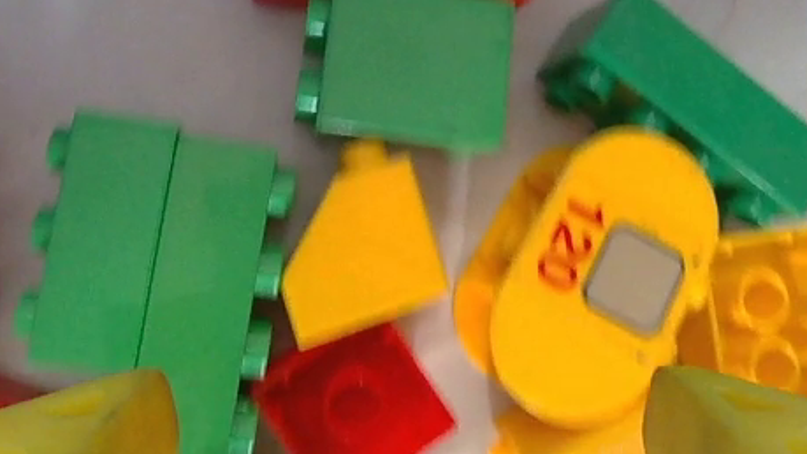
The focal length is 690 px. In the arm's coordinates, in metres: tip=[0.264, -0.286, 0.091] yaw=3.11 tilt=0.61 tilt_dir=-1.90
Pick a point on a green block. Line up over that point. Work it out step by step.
Green block: pixel (417, 58)
Spot straight below the gripper: (361, 348)
Gap right in the image ≈ 0.010 m
Gap up in the image ≈ 0.058 m
Image right, in the arm's axes = (cos(yaw), sin(yaw)) = (cos(3.11), sin(3.11)) = (-1.000, 0.032)
Image up, in the arm's axes = (-sin(yaw), cos(yaw)) = (-0.032, -1.000)
Move = gap right × image right + gap up × image up = 0.010 × (-1.000, 0.032) + 0.058 × (-0.032, -1.000) = (-0.012, -0.058) m
Target = tip + move = (0.264, -0.286) + (-0.012, -0.058) = (0.252, -0.344) m
Length of the move = √((-0.012)² + (-0.058)²) = 0.059 m
Lined up to begin with (within 0.02 m)? 0.059 ≥ 0.02, so no
